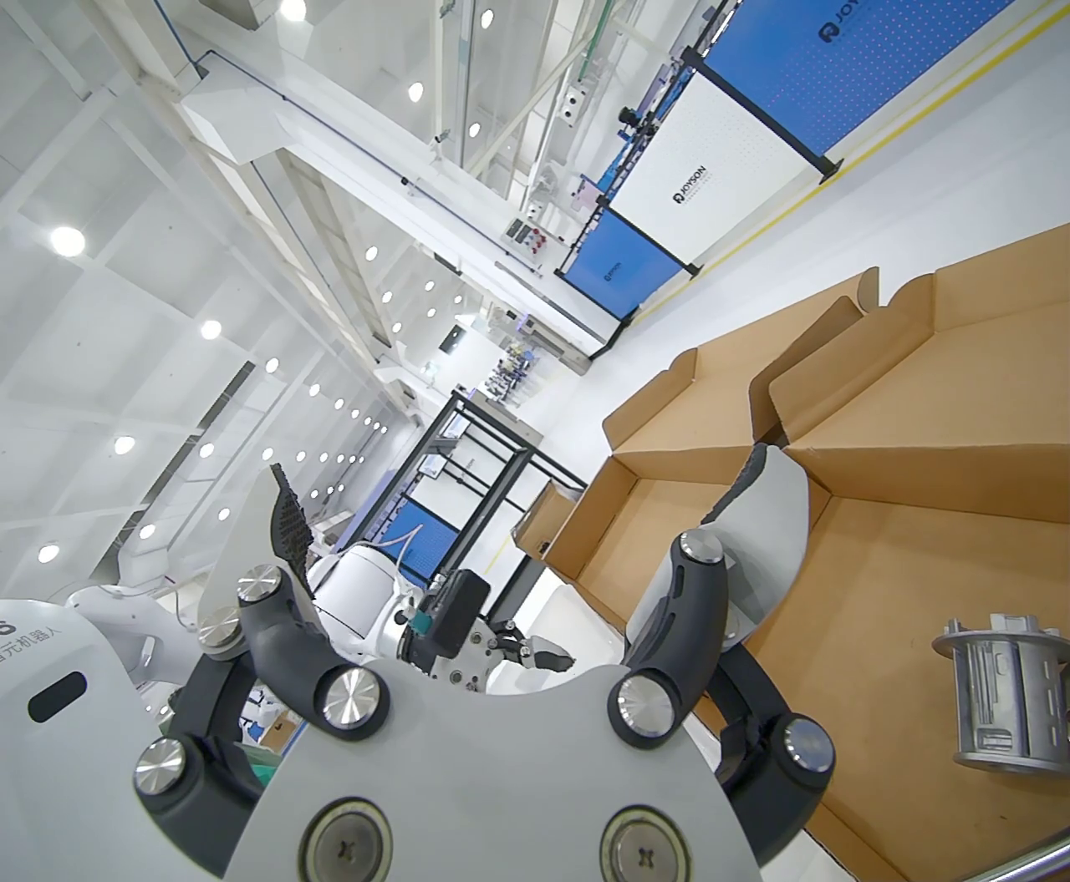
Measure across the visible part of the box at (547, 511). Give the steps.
True size ≈ 29.1 cm
Edges: (523, 549), (563, 487)
Size in the image = √((563 - 523)² + (549 - 487)²) = 74 px
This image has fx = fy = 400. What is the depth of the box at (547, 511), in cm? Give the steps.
Depth = focal length · true size / size in the image = 400 · 29.1 / 74 = 157.3 cm
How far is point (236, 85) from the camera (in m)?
2.169
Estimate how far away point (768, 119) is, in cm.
245.7
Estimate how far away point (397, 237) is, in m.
4.520
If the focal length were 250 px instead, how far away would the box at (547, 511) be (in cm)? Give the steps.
Depth = focal length · true size / size in the image = 250 · 29.1 / 74 = 98.3 cm
